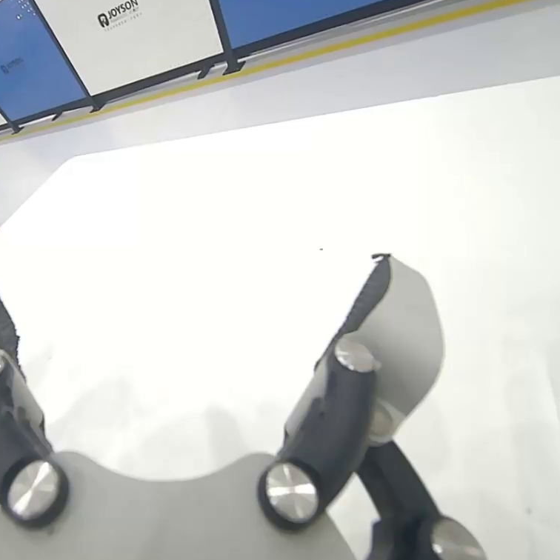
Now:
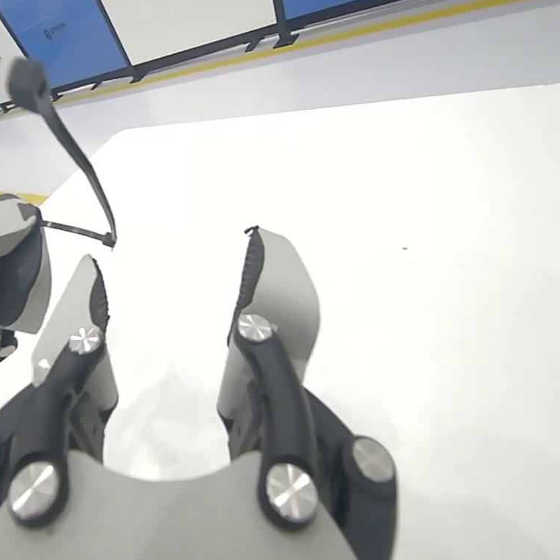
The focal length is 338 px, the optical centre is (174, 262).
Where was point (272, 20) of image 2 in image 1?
[220, 49]
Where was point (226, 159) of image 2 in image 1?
[171, 176]
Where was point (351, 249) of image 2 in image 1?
[285, 251]
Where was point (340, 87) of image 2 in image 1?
[287, 107]
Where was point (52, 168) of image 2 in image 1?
[16, 199]
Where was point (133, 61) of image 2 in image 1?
[91, 92]
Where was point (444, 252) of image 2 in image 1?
[366, 247]
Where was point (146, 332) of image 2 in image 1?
[95, 351]
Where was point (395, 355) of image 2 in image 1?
[327, 348]
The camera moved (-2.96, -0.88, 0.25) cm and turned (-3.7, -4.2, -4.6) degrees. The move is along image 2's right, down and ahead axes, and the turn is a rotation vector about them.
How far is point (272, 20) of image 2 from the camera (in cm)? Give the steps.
Match in image 1: (220, 49)
Lens distortion: small
Without the rotation = (220, 49) rotated by (3.7, 4.2, 4.6) degrees = (267, 19)
Disparity in x = 267 - 272 = -5 px, too small to triangulate
Depth by eye ≈ 211.6 cm
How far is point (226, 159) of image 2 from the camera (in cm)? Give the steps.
Match in image 1: (171, 176)
Lens distortion: small
Without the rotation = (171, 176) rotated by (3.7, 4.2, 4.6) degrees = (204, 153)
Disparity in x = 204 - 226 = -22 px
Pixels from centre = 204 - 174 = 30 px
Depth = (focal length × move right - pixels from centre × move ahead) / disparity = (338 × (-2.96) - 30 × 0.25) / (-22) = (-1000.48 - 7.5) / (-22) = -1007.98 / (-22) = 45.8 cm
